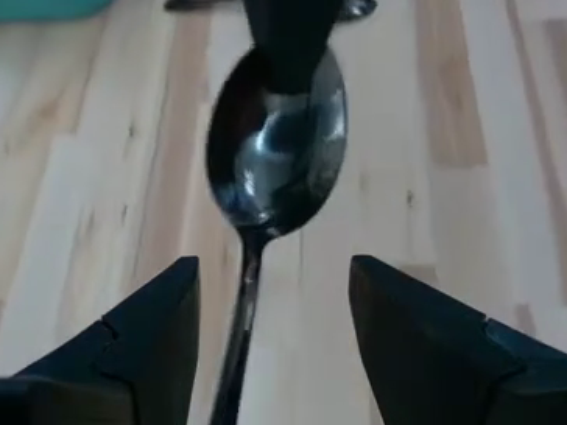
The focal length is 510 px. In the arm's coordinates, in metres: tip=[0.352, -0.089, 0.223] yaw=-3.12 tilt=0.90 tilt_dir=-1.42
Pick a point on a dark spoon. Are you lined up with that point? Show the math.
Dark spoon: pixel (274, 162)
Going straight down, the gripper lands at: (309, 417)
Error right in the picture ≈ 0.000 m
Error up in the picture ≈ 0.044 m
Picture right, in the arm's axes = (cos(yaw), sin(yaw)) = (cos(-3.12), sin(-3.12)) = (-1.000, -0.022)
Picture up, in the arm's axes = (-sin(yaw), cos(yaw)) = (0.022, -1.000)
Move = error right · picture right + error up · picture up = 0.000 · (-1.000, -0.022) + 0.044 · (0.022, -1.000) = (0.001, -0.044) m
New position = tip + move = (0.352, -0.089) + (0.001, -0.044) = (0.353, -0.133) m
Distance to move = √(0.001² + (-0.044)²) = 0.044 m
Lined up (within 0.02 m)? 0.044 ≥ 0.02, so no
